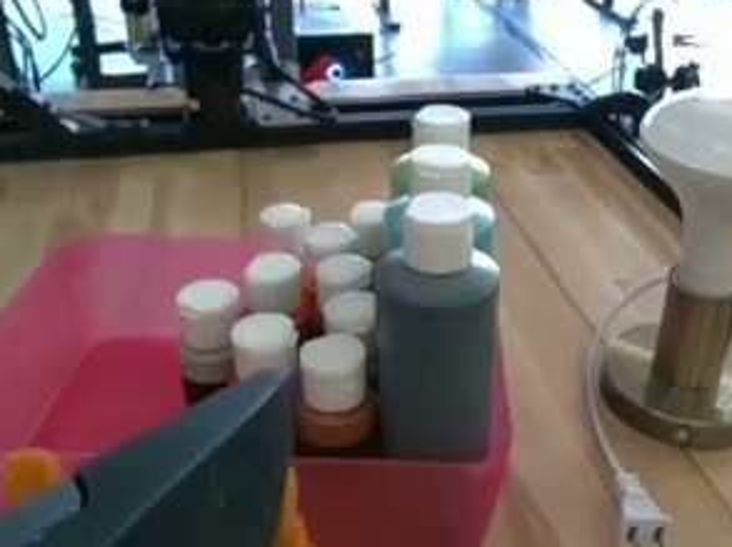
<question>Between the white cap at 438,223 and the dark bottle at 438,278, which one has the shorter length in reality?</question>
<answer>white cap</answer>
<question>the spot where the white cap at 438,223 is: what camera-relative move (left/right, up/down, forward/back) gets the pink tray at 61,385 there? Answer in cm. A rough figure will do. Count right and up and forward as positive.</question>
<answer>22, 8, -16</answer>
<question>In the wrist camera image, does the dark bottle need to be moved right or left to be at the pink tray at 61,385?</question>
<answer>left</answer>
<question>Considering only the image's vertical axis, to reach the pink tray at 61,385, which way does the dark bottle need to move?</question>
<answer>down</answer>
